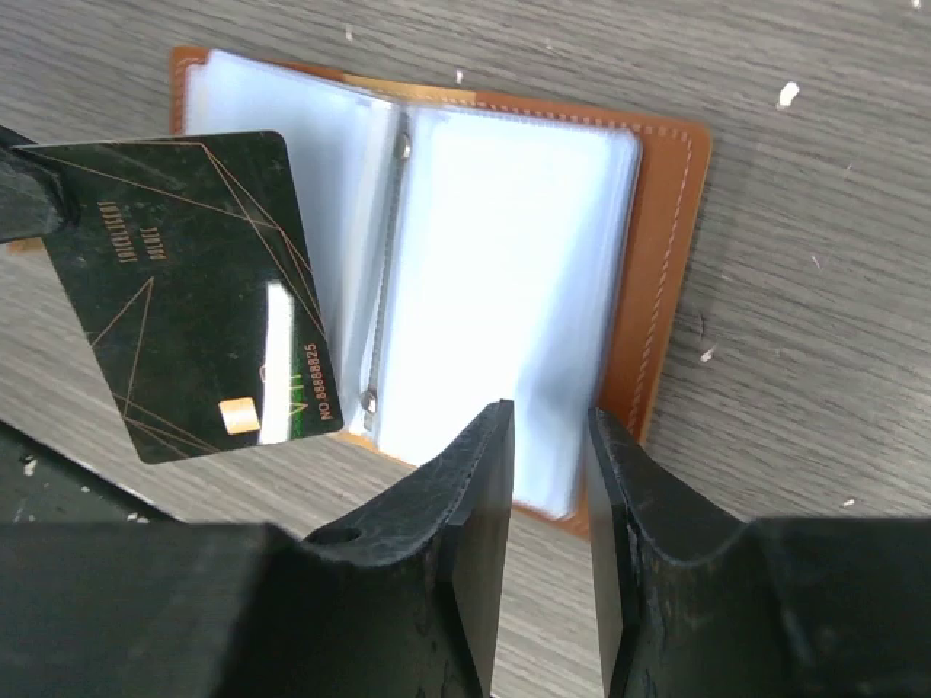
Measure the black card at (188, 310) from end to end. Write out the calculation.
True size ≈ 8.1 cm
Edge pixels: (155, 139), (217, 452)
Apparent size = √((217 - 155)² + (452 - 139)²) = 319 px
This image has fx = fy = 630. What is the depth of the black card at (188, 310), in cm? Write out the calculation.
Distance = focal length × true size / apparent size = 630 × 8.1 / 319 = 16.0 cm
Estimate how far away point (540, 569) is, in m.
0.18
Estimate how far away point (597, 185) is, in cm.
14.6
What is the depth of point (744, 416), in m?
0.16
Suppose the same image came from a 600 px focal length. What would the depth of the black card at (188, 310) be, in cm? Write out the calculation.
Distance = focal length × true size / apparent size = 600 × 8.1 / 319 = 15.2 cm
